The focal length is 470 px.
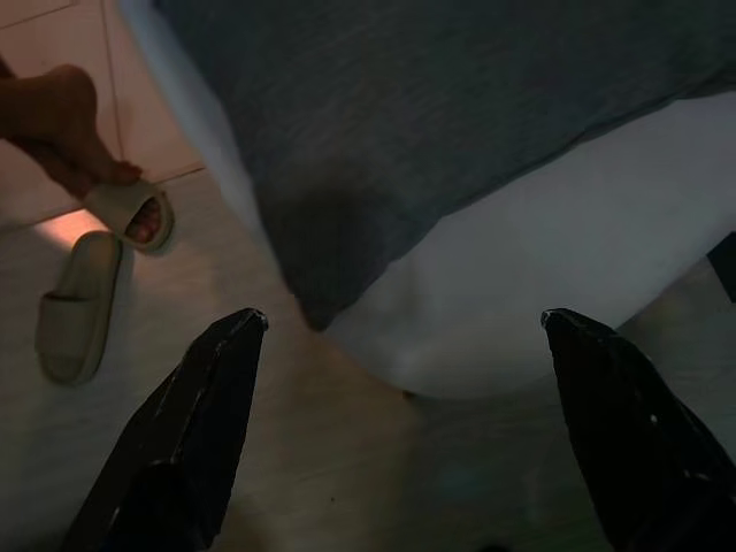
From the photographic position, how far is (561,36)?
263 millimetres

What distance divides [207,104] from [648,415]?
319mm

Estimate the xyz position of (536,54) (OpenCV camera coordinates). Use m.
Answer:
(0.095, -0.125, 0.263)

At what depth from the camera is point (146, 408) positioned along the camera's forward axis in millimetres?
77

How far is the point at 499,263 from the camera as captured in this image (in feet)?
1.106

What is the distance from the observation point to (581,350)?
0.094 meters

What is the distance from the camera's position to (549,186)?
0.345 m

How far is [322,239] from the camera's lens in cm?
27.1

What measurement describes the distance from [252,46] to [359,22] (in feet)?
0.210

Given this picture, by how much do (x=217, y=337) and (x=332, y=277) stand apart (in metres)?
0.192

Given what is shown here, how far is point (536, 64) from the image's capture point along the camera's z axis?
10.42 inches

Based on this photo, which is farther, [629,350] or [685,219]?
[685,219]

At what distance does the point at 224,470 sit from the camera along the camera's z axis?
0.275 feet

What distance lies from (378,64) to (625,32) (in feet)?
0.493

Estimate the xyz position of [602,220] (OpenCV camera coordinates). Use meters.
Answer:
(0.172, -0.039, 0.340)

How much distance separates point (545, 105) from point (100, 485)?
0.288m

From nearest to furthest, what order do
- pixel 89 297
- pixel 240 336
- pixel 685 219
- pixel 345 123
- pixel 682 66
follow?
pixel 240 336
pixel 345 123
pixel 682 66
pixel 685 219
pixel 89 297

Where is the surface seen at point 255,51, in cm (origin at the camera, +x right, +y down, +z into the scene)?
(-6.6, -12.7, 26.5)

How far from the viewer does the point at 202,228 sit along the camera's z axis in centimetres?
84.3

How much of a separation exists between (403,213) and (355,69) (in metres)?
0.084

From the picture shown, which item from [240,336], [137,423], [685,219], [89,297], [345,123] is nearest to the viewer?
[137,423]

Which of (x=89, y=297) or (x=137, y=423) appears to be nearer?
(x=137, y=423)

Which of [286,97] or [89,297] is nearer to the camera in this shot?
[286,97]
